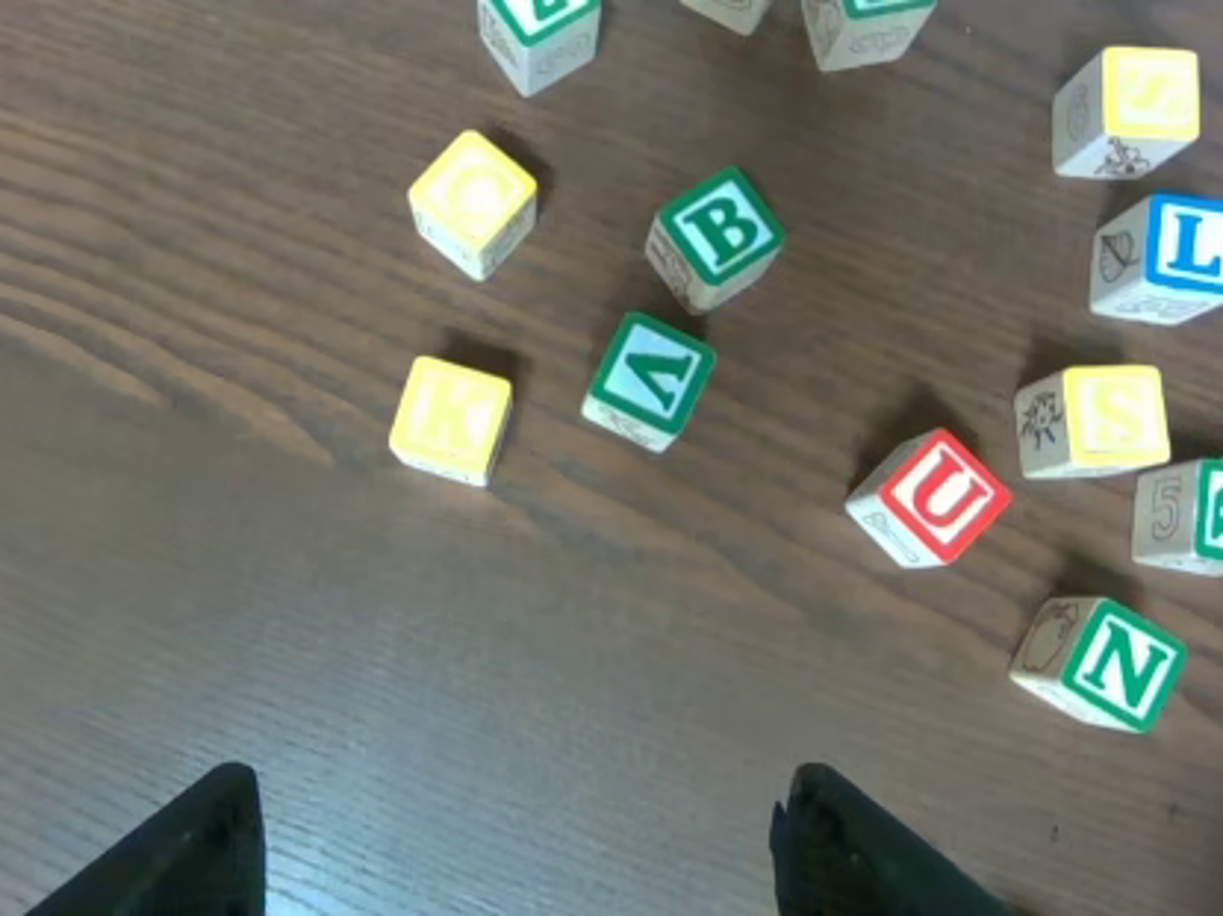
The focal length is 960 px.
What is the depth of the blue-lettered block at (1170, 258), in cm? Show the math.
Actual span ≈ 3.9 cm
Endpoints: (1165, 322), (1176, 196)
Apparent span = √((1176 − 1165)² + (322 − 196)²) = 126 px
Distance from the camera = focal length × actual span / apparent span = 960 × 3.9 / 126 = 29.7 cm
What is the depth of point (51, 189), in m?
0.33
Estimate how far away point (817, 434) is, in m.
0.32
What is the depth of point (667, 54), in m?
0.33
